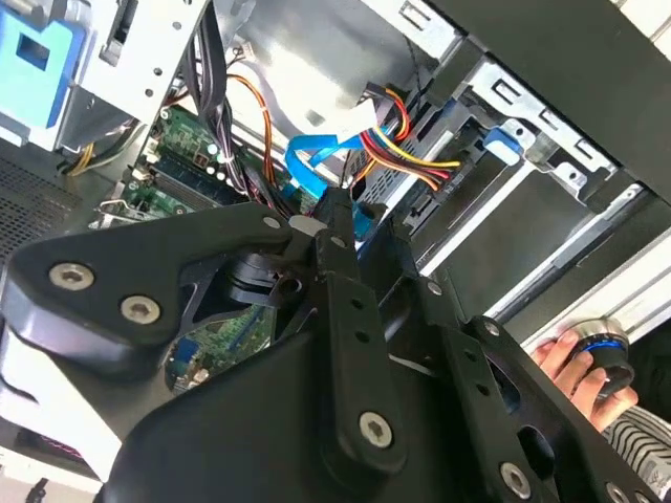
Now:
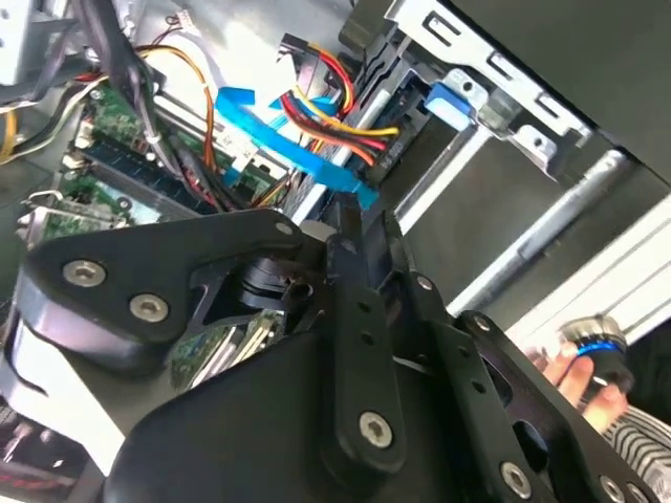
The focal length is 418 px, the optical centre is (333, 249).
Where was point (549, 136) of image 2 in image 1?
[583, 171]
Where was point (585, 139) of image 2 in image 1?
[611, 175]
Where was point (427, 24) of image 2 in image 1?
[495, 88]
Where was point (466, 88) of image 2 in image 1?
[518, 133]
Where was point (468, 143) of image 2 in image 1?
[515, 174]
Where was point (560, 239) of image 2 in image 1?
[588, 253]
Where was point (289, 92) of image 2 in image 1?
[370, 130]
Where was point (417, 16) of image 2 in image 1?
[488, 82]
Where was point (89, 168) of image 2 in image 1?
[154, 179]
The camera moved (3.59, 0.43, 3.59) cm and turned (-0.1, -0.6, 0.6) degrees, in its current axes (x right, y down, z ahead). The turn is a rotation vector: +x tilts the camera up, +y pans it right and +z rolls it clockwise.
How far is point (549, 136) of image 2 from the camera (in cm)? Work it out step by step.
Same point in image 1: (583, 171)
Lens distortion: small
Corrected for the turn = (583, 171) rotated by (0.1, 0.6, -0.6) degrees = (588, 167)
Shift in x = 588 - 549 = 39 px
Pixels from centre = 588 - 333 = 255 px
Depth = (focal length · move right - pixels from centre · move ahead) / shift = (418 · 3.59 - 255 · 3.59) / 39 = (1500.62 - 915.45) / 39 = 585.17 / 39 = 15.0 cm
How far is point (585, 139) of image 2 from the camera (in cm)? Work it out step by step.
Same point in image 1: (611, 175)
Lens distortion: small
Corrected for the turn = (611, 175) rotated by (0.1, 0.6, -0.6) degrees = (617, 171)
Shift in x = 617 - 585 = 32 px
Pixels from centre = 617 - 333 = 284 px
Depth = (focal length · move right - pixels from centre · move ahead) / shift = (418 · 3.59 - 284 · 3.59) / 32 = (1500.62 - 1019.56) / 32 = 481.06 / 32 = 15.0 cm
